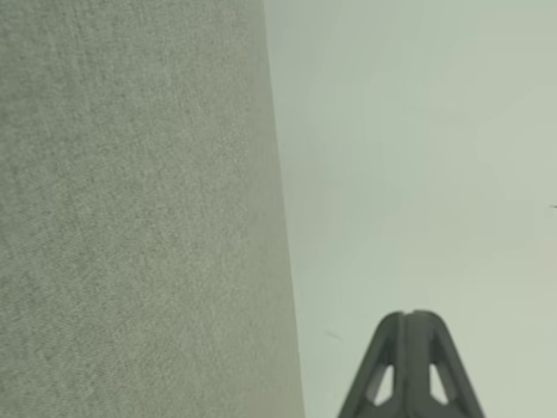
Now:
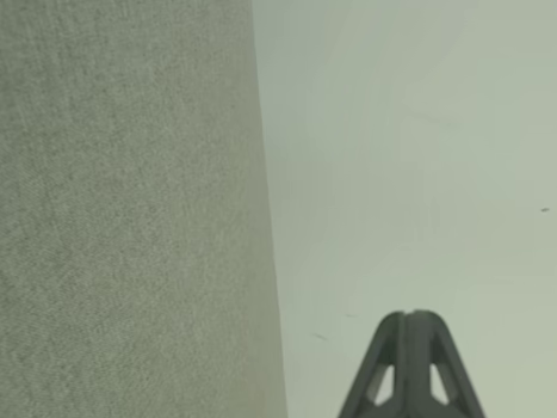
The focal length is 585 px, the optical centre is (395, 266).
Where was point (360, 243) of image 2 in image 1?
[374, 242]
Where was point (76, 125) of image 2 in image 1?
[97, 130]
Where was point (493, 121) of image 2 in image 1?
[505, 118]
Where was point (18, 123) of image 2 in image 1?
[41, 128]
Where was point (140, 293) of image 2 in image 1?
[160, 293]
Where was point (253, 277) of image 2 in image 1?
[269, 277]
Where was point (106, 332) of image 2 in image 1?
[128, 332]
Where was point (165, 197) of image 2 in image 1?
[183, 199]
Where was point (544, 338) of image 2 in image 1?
out of view
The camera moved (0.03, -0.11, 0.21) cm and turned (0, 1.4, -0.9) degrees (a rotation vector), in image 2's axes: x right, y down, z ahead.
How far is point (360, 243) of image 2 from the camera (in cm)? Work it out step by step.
In image 1: (374, 242)
Lens distortion: small
With the camera's turn undone = (374, 242) rotated by (0, -1.4, 0.9) degrees = (360, 242)
Shift in y = 242 - 243 = -1 px, too small to triangulate
Estimated depth ≈ 61.5 cm
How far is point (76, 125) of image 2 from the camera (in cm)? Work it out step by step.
In image 1: (97, 130)
Lens distortion: small
With the camera's turn undone = (97, 130) rotated by (0, -1.4, 0.9) degrees = (81, 123)
Shift in x = 81 - 76 = 5 px, too small to triangulate
Estimated depth ≈ 16.2 cm
